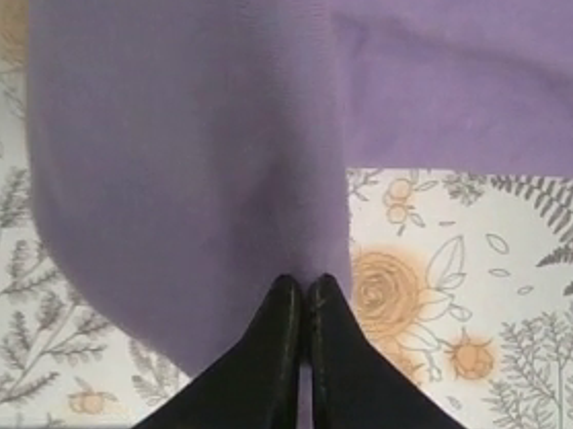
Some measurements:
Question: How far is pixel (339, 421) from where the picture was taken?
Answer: 3.2 inches.

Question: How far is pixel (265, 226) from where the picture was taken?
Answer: 6.2 inches.

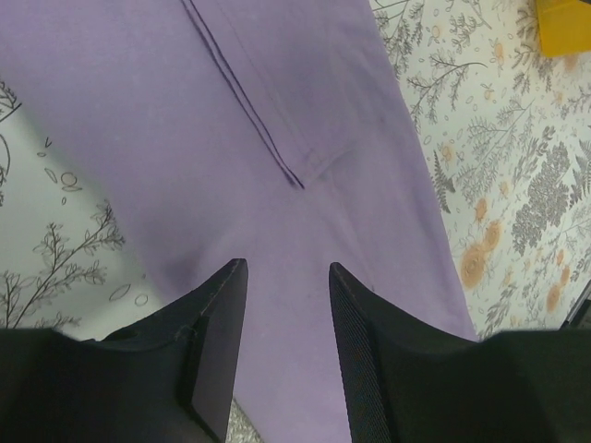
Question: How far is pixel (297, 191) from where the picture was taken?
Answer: 8.9 inches.

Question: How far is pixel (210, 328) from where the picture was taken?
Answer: 3.4 inches.

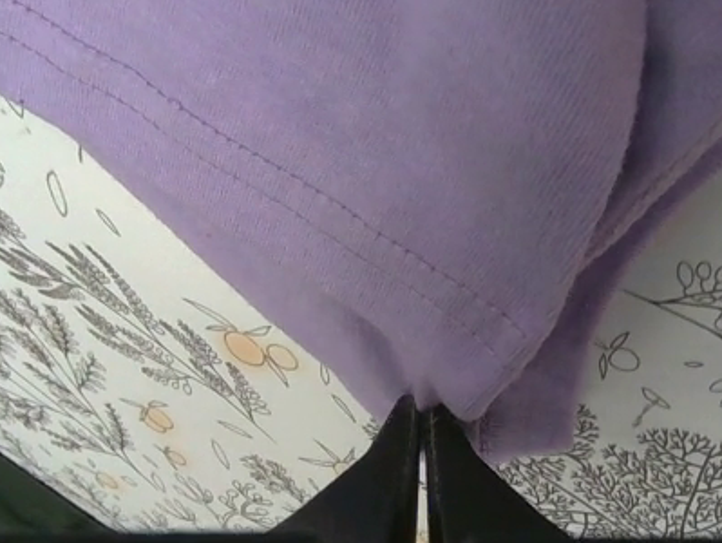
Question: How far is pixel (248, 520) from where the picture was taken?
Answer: 9.6 inches.

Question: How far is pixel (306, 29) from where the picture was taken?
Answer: 4.4 inches.

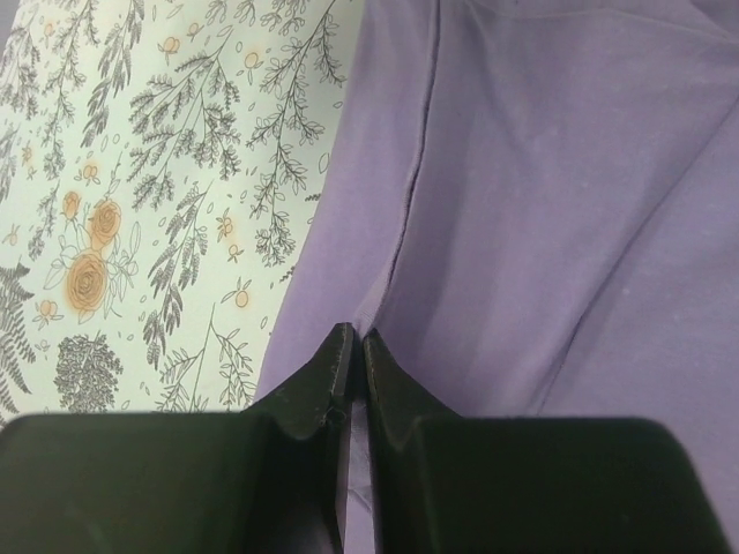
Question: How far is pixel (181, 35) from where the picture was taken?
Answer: 11.0 inches.

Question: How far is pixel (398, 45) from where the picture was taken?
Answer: 7.5 inches.

